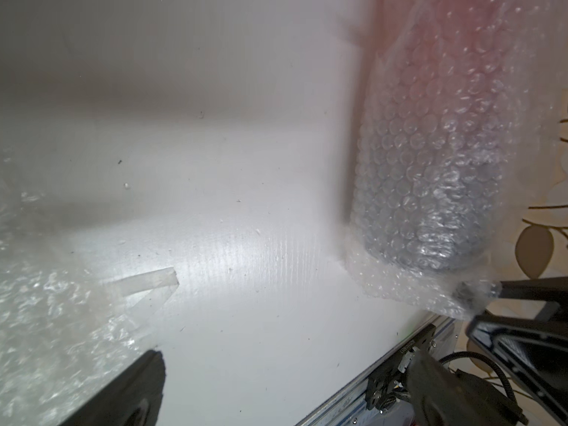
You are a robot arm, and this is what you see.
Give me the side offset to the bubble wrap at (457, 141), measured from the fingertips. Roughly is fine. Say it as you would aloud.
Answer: one hundred eight millimetres right
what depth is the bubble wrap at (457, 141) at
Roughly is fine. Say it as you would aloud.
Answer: one hundred fifty-seven millimetres
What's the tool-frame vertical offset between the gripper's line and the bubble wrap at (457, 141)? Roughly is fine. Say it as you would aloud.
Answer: fifty-nine millimetres up
